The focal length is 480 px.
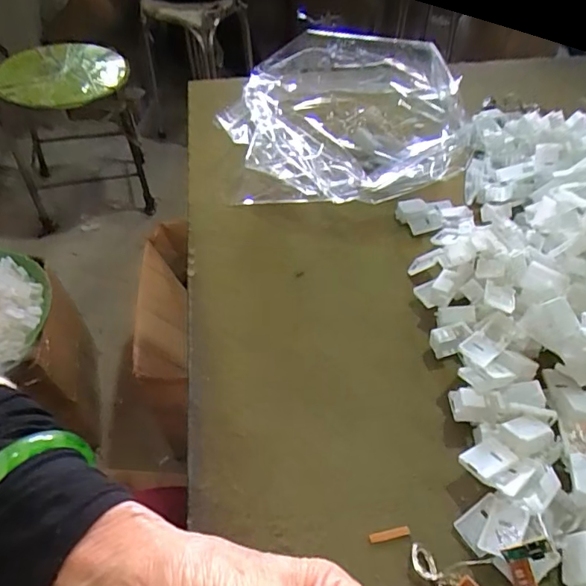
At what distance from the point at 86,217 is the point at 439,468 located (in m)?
1.588

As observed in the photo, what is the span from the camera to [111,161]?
1.741 metres

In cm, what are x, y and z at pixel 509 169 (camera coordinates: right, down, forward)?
(20.2, -11.5, 44.8)

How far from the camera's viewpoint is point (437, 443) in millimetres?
291

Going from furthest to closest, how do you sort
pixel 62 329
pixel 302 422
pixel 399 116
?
pixel 62 329 > pixel 399 116 > pixel 302 422

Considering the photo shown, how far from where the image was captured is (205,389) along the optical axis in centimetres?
31.8

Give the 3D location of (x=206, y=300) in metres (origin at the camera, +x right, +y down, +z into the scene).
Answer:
(-0.068, 0.006, 0.379)

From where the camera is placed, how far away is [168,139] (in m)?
1.906

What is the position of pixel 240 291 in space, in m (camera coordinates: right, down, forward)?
(-0.042, -0.001, 0.381)

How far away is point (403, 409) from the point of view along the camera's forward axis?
1.002 feet

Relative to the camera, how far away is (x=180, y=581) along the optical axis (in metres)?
0.162

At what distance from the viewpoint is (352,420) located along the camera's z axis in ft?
0.994

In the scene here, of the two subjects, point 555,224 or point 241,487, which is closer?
point 241,487

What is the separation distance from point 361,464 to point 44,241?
4.898ft

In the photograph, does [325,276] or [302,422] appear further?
[325,276]

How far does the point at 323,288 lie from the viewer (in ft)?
1.240

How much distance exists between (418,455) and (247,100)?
14.31 inches

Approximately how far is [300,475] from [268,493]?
21mm

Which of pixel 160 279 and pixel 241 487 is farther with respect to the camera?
pixel 160 279

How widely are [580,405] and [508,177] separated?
24.0cm

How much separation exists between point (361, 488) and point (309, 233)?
8.79 inches

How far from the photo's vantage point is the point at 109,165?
1.766 meters

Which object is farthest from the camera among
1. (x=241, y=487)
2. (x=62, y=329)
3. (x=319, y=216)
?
(x=62, y=329)
